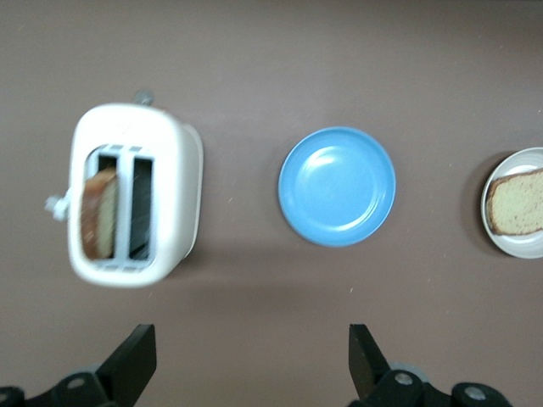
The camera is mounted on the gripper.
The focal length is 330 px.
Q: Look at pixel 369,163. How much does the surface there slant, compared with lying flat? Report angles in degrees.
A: approximately 11°
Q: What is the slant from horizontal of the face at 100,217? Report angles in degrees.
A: approximately 77°
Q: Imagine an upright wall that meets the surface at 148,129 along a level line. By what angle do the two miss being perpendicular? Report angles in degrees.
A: approximately 5°
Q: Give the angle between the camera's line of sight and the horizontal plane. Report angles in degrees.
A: approximately 84°
